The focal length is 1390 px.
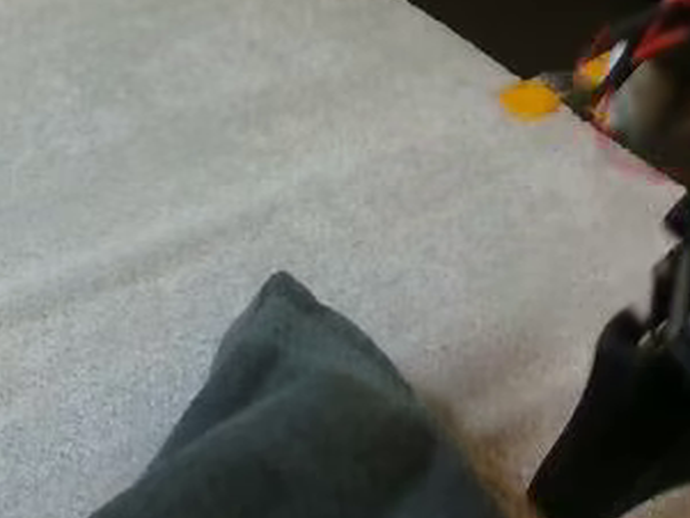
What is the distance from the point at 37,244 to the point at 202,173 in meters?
0.10

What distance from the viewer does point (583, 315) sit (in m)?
0.65

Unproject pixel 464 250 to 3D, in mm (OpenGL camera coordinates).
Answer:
(57, 4, -666)

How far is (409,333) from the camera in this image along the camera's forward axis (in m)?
0.61

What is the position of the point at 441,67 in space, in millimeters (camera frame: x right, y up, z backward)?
(56, 111, -812)

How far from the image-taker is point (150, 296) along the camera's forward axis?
1.942ft

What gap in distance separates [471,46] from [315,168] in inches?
7.47

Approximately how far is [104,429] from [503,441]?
160 mm

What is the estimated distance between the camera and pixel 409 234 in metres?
0.67

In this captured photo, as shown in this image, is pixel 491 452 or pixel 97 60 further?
pixel 97 60

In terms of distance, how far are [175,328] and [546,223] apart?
0.21 metres

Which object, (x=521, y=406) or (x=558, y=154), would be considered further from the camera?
(x=558, y=154)

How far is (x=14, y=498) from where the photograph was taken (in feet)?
1.61

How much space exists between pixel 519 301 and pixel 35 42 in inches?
11.53

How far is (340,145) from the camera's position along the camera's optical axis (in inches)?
28.27

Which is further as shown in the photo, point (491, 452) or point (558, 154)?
point (558, 154)

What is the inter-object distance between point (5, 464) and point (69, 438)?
27mm

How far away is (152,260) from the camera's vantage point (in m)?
0.61

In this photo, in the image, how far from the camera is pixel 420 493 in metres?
0.46

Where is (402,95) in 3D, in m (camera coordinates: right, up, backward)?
(0.032, 0.091, -0.775)

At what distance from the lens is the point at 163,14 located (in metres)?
0.79
